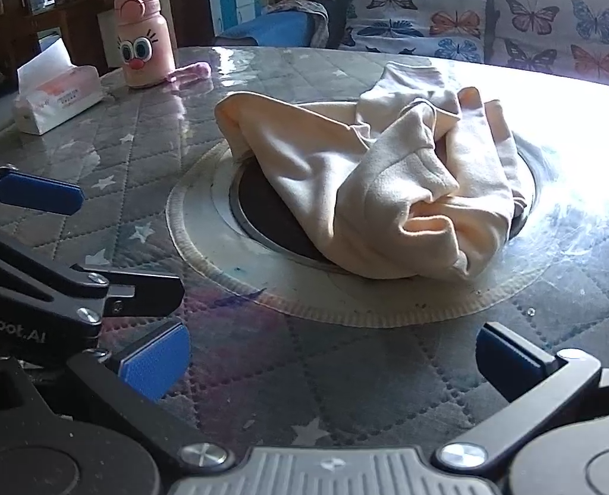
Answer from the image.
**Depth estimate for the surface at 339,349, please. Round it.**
21 cm.

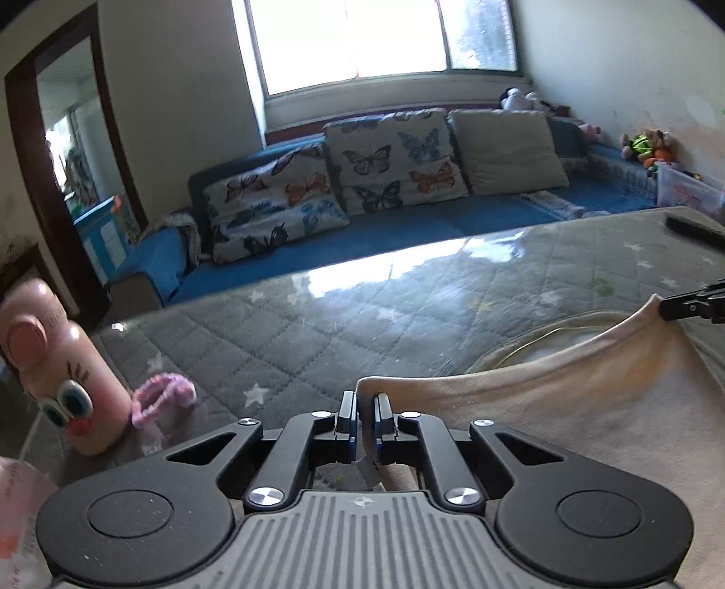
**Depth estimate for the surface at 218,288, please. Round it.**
115 cm.

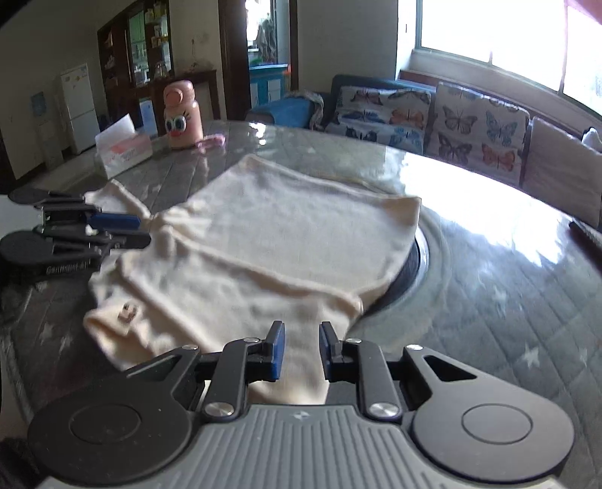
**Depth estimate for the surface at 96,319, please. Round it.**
18 cm.

